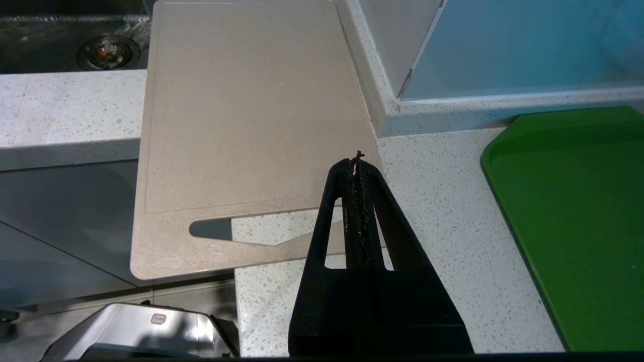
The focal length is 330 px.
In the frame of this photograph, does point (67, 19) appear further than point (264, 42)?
Yes

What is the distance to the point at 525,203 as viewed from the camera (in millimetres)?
357

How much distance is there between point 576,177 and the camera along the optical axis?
1.263 ft

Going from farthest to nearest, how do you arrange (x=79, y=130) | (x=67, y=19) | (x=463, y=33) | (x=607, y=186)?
1. (x=67, y=19)
2. (x=607, y=186)
3. (x=79, y=130)
4. (x=463, y=33)

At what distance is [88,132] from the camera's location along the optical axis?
1.061 feet

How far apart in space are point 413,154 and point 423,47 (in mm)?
127

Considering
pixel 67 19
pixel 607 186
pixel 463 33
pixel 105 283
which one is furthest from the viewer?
pixel 105 283

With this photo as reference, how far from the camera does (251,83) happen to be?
1.232 feet

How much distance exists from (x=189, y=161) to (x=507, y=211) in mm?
334

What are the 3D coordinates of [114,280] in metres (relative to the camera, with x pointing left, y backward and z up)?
(0.531, -0.823, -0.246)

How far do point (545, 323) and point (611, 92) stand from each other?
1.039ft

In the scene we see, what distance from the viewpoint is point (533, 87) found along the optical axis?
1.217 feet

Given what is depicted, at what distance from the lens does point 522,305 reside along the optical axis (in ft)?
1.001

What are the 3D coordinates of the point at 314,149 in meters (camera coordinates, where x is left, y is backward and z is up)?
(0.008, -0.349, 0.038)

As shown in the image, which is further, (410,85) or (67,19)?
(67,19)

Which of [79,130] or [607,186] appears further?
[607,186]

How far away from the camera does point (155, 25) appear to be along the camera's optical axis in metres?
0.393

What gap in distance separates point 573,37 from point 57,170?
0.560 meters

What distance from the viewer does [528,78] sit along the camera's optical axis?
13.92 inches

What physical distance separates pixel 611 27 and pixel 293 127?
328 mm

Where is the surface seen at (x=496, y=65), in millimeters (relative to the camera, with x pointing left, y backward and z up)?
(-179, -325, 122)

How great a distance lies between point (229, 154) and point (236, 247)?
99 mm

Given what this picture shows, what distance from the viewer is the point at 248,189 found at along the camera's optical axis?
31.7 cm
